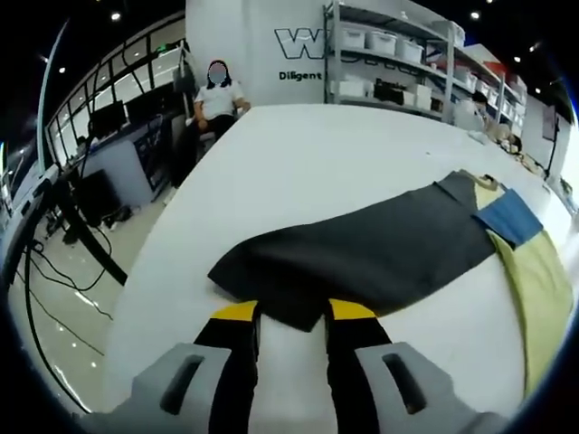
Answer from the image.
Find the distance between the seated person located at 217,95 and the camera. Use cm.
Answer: 149.2 cm, roughly.
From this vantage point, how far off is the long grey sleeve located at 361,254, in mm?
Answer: The depth is 150 mm.
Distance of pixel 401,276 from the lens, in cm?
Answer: Estimated at 13.2 cm.
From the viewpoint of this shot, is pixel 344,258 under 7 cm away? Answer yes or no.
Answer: no
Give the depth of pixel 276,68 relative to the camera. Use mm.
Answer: Pixel 276,68 sits about 1819 mm away.
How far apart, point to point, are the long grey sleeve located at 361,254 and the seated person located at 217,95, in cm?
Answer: Somewhere around 197.7 cm.
